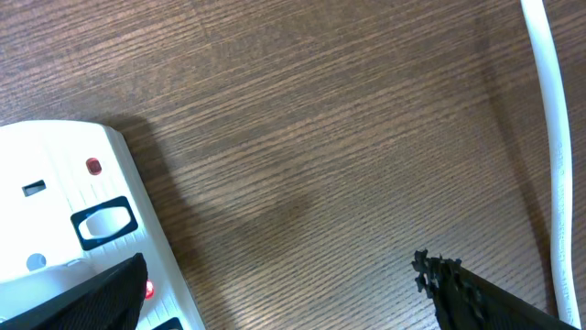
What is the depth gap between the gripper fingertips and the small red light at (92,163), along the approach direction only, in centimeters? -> It's 3.8 cm.
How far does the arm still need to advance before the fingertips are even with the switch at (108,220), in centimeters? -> Roughly 2.6 cm ahead of the tips.
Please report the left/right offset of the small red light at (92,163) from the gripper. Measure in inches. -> Probably 3.2 in left.
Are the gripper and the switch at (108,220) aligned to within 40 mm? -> No.
